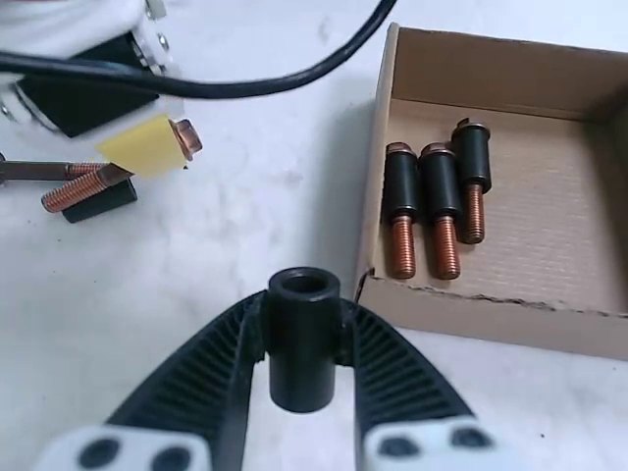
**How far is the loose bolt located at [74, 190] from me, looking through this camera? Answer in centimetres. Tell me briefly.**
It's roughly 20.8 centimetres from the lens.

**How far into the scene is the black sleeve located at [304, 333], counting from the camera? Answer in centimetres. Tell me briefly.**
The camera is 11.7 centimetres from the black sleeve located at [304, 333].

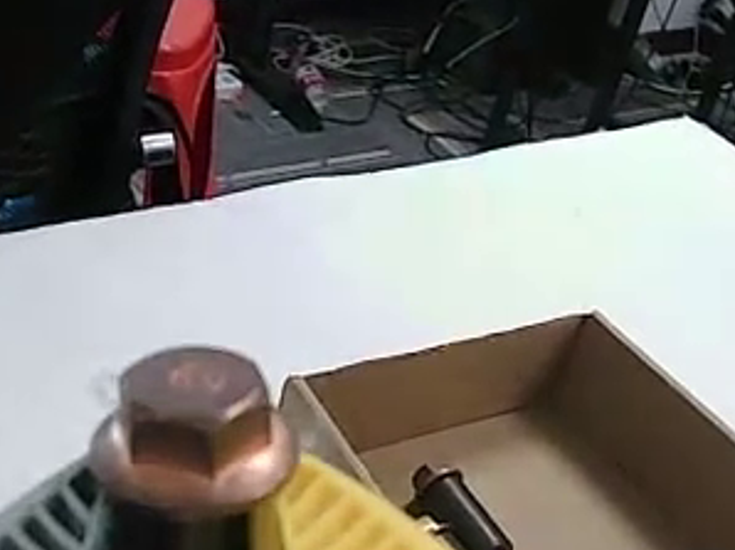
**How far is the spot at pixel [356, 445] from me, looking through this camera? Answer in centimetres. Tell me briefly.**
It's roughly 55.6 centimetres from the lens.

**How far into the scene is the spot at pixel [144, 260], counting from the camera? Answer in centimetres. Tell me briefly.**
The camera is 64.5 centimetres from the spot at pixel [144, 260].

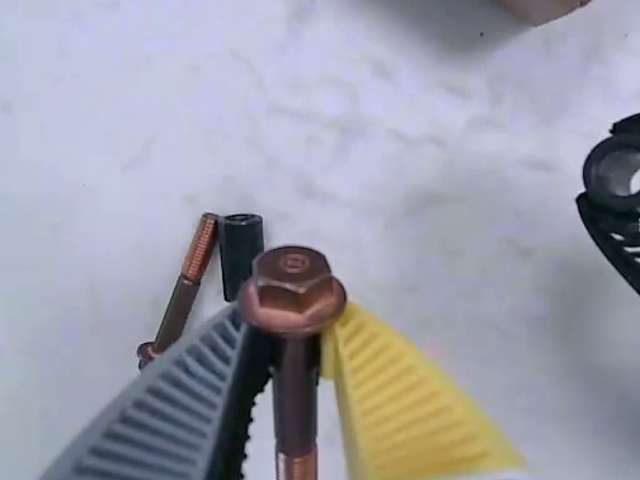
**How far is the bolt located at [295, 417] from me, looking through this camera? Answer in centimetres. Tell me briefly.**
It's roughly 12.6 centimetres from the lens.

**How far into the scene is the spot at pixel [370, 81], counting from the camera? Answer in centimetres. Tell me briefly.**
The camera is 20.6 centimetres from the spot at pixel [370, 81].

